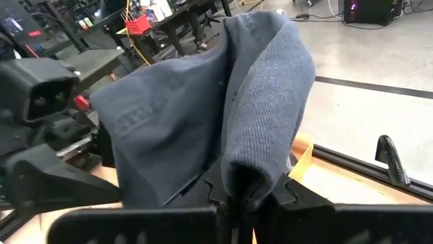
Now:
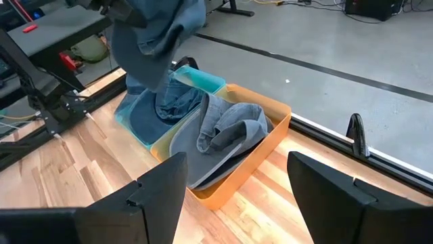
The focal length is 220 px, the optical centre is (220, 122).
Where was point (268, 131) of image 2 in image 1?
[292, 164]
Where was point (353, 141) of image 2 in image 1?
[387, 167]
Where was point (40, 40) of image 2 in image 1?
hidden
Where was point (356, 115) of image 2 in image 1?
[385, 137]
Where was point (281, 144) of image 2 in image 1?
[306, 175]
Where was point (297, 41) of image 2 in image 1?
hidden
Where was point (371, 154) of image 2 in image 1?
[411, 180]
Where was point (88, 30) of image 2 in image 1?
[99, 72]
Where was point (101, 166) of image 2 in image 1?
hidden
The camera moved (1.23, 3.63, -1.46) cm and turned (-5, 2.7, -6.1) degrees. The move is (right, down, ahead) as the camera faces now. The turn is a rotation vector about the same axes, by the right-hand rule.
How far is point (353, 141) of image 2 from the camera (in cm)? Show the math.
Same point in image 1: (387, 167)
Lens distortion: small
Without the rotation = (387, 167) rotated by (5, -2.7, 6.1) degrees = (364, 162)
Shift in y = 162 - 141 = 21 px
Pixels from centre = 162 - 122 = 40 px
Depth = (focal length * move down - pixels from centre * move ahead) / shift = (220 * 3.63 - 40 * (-1.46)) / 21 = (798.6 - (-58.4)) / 21 = 857 / 21 = 40.8 cm
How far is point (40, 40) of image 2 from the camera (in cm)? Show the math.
Same point in image 1: hidden, so can't triangulate
Estimated depth ≈ 101.3 cm
